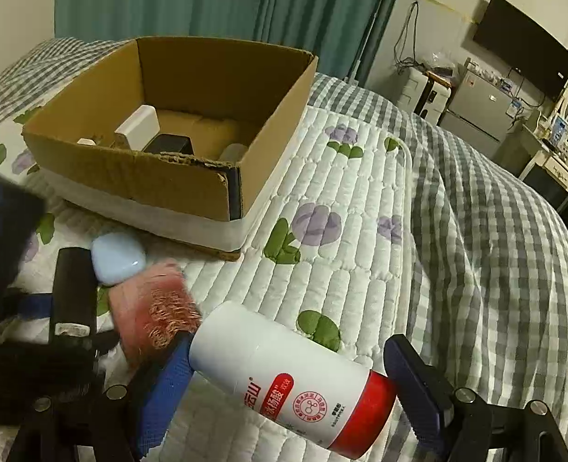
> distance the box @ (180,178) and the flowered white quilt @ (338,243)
14 centimeters
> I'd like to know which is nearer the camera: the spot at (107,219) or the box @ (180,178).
the box @ (180,178)
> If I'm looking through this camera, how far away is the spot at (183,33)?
121 centimeters
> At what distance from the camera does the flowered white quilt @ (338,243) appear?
24 centimeters
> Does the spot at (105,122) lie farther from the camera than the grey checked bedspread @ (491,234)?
yes
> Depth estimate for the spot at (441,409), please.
6 centimeters
